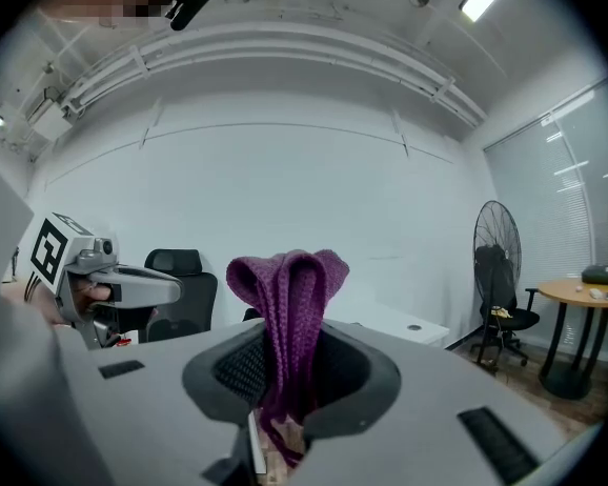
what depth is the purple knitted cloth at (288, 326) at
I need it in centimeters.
It's 8.1 cm away.

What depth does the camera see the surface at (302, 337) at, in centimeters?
8.1 cm.

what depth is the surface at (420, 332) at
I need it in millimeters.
Its depth is about 547 mm.

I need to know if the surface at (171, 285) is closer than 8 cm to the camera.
no

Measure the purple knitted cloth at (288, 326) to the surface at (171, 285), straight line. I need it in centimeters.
That's roughly 16.8 cm.

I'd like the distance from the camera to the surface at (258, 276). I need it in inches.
Roughly 3.4 in.

